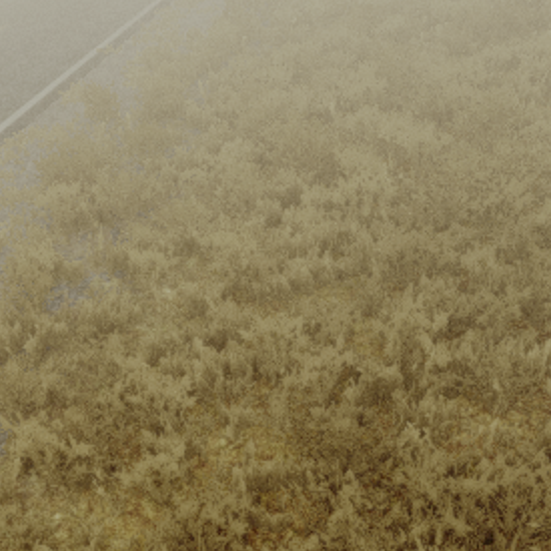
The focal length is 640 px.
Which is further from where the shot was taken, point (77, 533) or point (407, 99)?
point (407, 99)

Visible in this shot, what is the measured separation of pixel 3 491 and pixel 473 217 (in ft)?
16.0

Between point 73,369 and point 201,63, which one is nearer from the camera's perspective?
point 73,369

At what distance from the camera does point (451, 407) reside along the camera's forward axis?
4.60 m

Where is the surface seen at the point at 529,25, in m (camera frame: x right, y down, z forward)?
(3.76, -3.81, 11.24)

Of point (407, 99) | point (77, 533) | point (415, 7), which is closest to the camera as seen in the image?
point (77, 533)

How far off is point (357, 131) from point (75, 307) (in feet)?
14.0

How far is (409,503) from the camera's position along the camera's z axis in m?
4.05

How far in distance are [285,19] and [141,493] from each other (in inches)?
407

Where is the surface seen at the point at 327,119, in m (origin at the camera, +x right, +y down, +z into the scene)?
(0.62, -2.12, 9.35)

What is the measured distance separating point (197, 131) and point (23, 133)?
2.87 metres

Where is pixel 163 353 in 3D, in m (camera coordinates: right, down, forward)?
(-1.02, 0.70, 5.59)

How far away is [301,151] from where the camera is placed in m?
7.76

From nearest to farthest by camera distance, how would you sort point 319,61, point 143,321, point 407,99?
point 143,321, point 407,99, point 319,61

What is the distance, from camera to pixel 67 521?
168 inches

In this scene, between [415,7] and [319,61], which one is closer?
[319,61]

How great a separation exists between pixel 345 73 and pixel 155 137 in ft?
9.49

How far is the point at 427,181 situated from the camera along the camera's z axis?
676 cm

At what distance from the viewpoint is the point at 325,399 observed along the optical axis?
497 centimetres

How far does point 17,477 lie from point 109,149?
4.61m

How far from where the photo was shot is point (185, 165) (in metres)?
8.35

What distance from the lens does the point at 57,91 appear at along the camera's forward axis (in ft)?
37.2

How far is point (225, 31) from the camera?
37.4 ft
